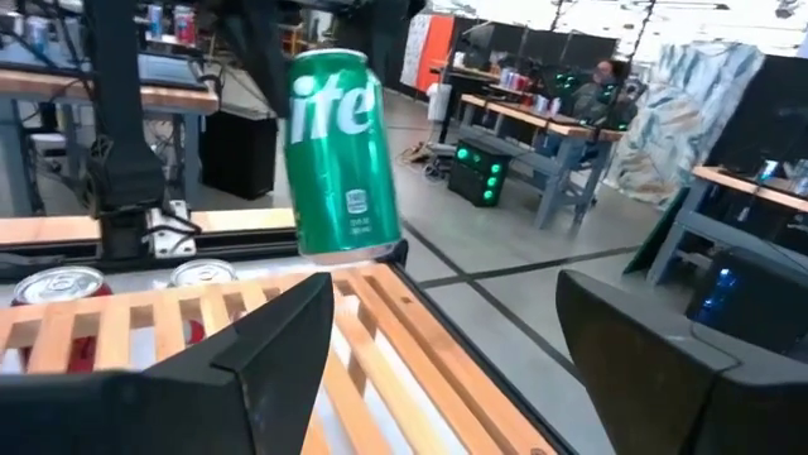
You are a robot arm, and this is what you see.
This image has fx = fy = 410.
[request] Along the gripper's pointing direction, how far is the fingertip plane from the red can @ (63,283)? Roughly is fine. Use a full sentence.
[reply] The forward offset of the red can @ (63,283) from the gripper's fingertips along the gripper's pointing direction is 200 mm.
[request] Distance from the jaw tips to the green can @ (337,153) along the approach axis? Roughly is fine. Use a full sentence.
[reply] Only counting the approach direction, the green can @ (337,153) is forward of the fingertip plane by 138 mm.
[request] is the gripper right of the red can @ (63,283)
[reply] Yes
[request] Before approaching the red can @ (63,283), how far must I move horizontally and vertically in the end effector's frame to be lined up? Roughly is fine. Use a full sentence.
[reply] Aligning the claw with the red can @ (63,283) in the gripper frame takes 289 mm left and 107 mm down.
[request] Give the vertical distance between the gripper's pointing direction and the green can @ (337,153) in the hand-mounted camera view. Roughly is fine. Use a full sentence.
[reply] The up/down move of the end effector in its own frame that lines it up with the green can @ (337,153) is 12 mm up.
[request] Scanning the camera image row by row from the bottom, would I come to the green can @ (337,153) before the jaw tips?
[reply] No.
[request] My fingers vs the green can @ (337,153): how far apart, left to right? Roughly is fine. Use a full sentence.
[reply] Lining my fingers up with the green can @ (337,153) takes a sideways move of 47 mm left.
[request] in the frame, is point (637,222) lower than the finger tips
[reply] No.
